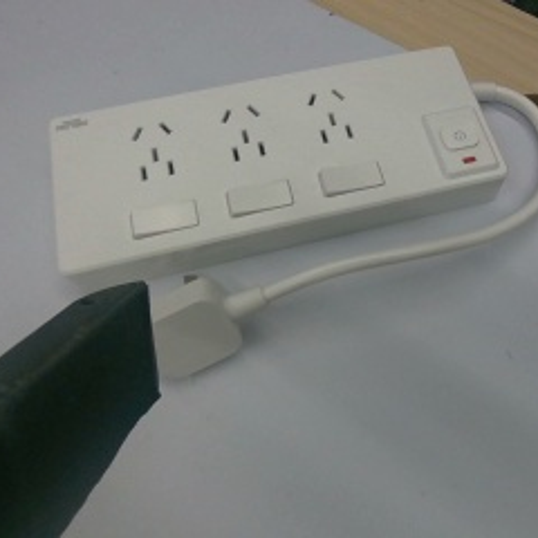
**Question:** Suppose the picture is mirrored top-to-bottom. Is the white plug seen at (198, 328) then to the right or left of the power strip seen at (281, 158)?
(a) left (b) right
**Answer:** (a) left

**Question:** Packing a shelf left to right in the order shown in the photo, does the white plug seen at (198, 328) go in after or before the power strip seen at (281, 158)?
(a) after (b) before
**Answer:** (b) before

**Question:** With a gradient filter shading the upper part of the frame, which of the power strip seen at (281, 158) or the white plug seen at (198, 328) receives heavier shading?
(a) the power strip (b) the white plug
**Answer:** (a) the power strip

